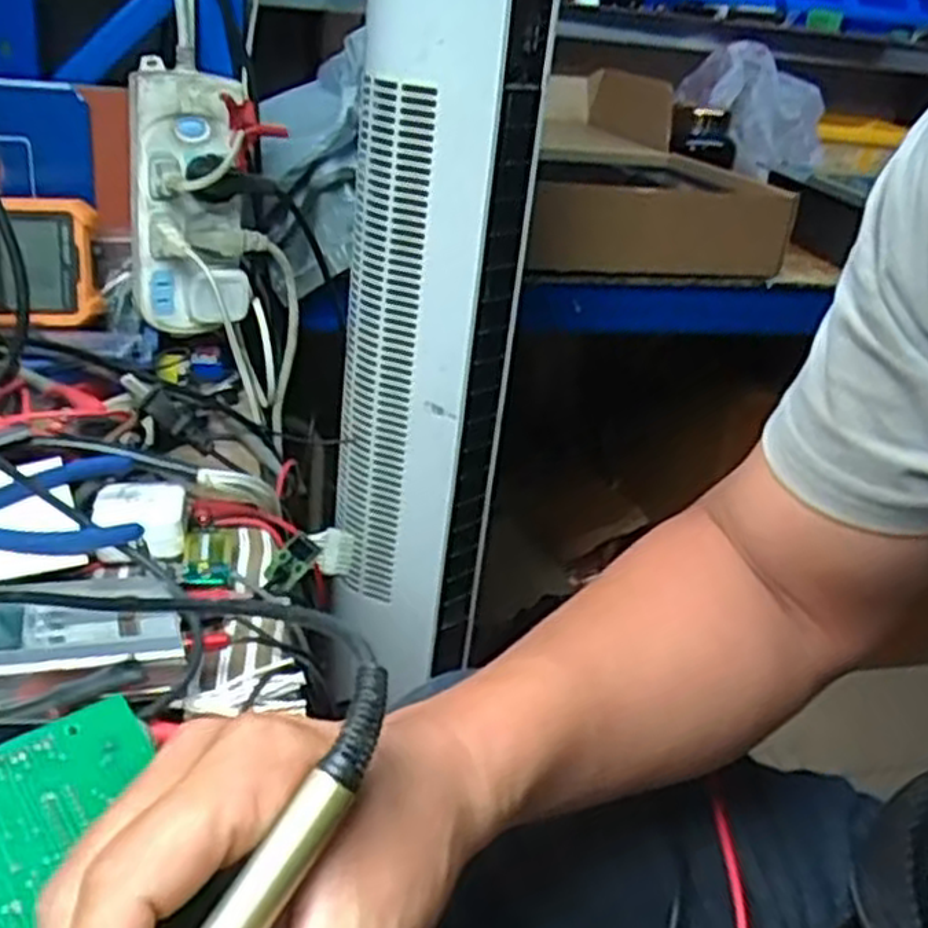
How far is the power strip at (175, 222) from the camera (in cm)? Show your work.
Edges: (189, 69), (190, 336)
True span ~ 18.9 cm
Apparent span = sqrt((190 - 189)**2 + (336 - 69)**2) = 267 px
Focal length ~ 930 px
Depth = focal length * true span / apparent span = 930 * 18.9 / 267 = 65.8 cm
